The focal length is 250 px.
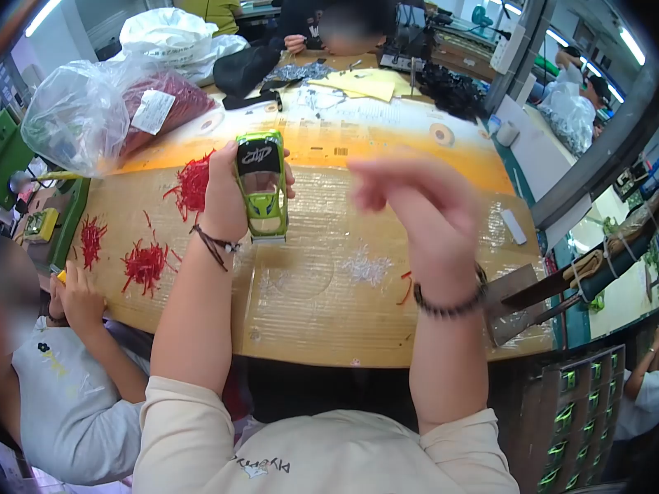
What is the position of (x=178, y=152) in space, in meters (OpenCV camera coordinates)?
(-0.321, -0.207, 0.448)

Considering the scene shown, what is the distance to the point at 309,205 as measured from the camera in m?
0.39

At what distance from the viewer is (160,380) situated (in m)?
0.23

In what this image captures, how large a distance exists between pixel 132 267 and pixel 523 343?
0.66 m

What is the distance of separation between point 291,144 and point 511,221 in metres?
0.45

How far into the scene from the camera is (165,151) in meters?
0.45

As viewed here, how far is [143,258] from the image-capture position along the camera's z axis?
337 mm

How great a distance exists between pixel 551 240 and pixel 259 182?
558 millimetres

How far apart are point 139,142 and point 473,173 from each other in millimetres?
726

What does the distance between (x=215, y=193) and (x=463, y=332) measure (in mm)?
271

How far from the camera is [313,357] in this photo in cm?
30.3

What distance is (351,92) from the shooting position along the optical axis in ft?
1.74

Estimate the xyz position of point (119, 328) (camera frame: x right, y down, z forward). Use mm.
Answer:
(-581, 222, 496)

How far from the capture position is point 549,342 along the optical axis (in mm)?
305

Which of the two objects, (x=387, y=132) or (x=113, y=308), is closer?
(x=113, y=308)

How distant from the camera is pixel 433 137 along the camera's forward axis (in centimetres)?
48.3

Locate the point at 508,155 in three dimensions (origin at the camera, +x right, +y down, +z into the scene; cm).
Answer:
(45.5, -23.7, 49.6)

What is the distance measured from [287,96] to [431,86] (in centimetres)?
38.6

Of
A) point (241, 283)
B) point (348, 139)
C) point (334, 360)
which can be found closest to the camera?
point (334, 360)

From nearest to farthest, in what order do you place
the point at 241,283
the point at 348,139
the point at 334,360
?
the point at 334,360, the point at 241,283, the point at 348,139

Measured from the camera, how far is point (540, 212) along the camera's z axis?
38.3 centimetres

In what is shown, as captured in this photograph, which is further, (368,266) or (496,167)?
(496,167)
